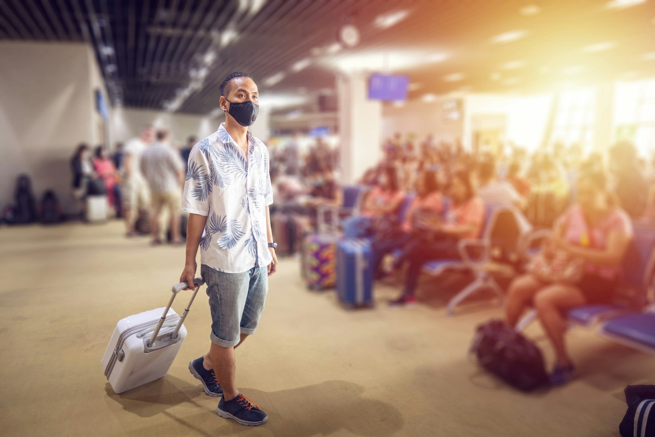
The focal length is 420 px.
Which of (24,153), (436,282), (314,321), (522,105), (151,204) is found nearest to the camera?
(314,321)

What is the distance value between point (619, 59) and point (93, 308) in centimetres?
1467

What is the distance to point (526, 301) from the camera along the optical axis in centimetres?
319

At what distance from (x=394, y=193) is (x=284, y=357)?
3639 mm

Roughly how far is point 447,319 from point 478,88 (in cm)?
1579

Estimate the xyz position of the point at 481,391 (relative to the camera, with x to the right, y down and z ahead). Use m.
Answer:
(0.98, 1.11, 2.68)

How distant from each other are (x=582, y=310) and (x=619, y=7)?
278 inches

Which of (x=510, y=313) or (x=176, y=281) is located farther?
(x=510, y=313)

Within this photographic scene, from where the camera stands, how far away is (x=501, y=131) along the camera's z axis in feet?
63.3

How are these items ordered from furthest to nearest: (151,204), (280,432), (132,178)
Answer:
(132,178)
(151,204)
(280,432)

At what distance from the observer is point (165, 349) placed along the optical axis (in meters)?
1.82

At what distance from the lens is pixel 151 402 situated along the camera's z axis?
1.85m

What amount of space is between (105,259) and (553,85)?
17.2m

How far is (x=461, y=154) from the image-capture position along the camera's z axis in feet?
40.6

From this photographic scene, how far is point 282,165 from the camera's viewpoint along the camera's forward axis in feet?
45.8

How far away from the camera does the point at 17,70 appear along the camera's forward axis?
8734 mm

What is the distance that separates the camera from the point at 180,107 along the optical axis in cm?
2416

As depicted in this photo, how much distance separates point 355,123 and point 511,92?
1102 cm

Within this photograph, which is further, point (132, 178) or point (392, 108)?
point (392, 108)

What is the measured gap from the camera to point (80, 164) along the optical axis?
8.51m

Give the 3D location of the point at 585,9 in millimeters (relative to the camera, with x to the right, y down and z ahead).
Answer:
(4408, -3579, 7188)

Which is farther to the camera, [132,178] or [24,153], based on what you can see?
[24,153]

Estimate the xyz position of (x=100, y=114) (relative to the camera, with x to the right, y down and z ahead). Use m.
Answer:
(-6.35, -2.90, 11.73)
